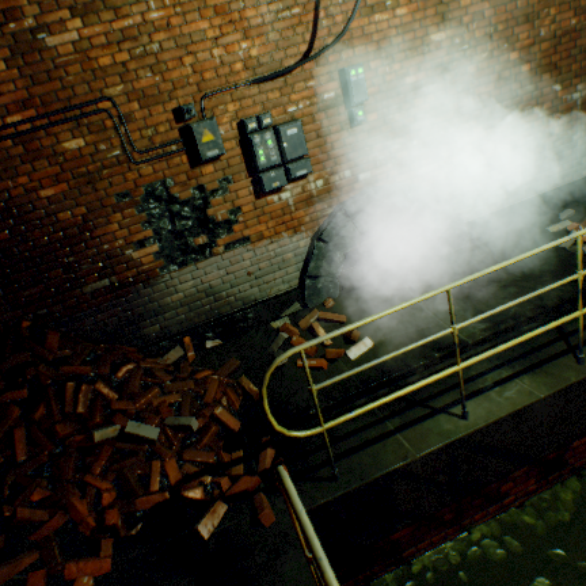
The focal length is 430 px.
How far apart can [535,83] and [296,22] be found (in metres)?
3.32

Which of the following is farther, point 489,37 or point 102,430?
point 489,37

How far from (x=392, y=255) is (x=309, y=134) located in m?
1.90

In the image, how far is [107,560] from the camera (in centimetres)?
327

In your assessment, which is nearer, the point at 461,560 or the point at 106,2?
the point at 106,2

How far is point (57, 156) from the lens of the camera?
13.2ft

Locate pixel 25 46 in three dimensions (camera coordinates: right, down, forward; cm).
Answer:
(-247, -227, 362)

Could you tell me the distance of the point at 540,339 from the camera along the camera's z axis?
4709mm

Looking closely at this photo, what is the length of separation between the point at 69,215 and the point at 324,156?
9.49 ft

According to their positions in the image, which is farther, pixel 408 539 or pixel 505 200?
pixel 505 200

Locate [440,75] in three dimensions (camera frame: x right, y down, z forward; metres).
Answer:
(1.74, -2.62, 5.16)

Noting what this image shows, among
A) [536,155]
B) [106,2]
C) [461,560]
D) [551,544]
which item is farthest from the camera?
[536,155]

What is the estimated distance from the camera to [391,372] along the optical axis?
4.60 meters

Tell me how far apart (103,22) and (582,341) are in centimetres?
555

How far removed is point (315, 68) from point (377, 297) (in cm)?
278

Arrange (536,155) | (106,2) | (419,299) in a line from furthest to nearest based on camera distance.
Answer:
(536,155)
(106,2)
(419,299)

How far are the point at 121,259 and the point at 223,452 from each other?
2263 mm

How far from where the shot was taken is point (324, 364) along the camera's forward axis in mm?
4807

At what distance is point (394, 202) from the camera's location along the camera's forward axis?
210 inches

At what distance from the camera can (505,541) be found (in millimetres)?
4294

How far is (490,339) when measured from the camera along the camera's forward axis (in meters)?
4.85

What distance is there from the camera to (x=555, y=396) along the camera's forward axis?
4.12 metres

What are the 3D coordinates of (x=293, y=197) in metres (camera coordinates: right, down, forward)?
(-0.01, -1.14, 5.05)
